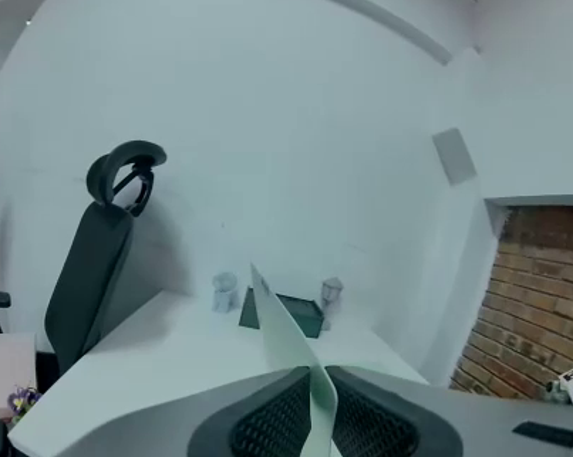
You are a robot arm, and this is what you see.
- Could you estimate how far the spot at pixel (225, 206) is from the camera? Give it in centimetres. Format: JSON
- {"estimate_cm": 68.6}
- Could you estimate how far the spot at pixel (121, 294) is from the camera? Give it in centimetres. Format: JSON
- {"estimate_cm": 63.3}
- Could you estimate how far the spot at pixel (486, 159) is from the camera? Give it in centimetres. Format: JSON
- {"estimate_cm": 65.7}
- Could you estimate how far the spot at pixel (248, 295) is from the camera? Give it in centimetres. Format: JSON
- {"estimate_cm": 61.5}
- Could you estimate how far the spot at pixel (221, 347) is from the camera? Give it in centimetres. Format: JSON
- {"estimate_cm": 43.5}
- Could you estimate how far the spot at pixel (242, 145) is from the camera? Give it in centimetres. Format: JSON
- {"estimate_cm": 69.1}
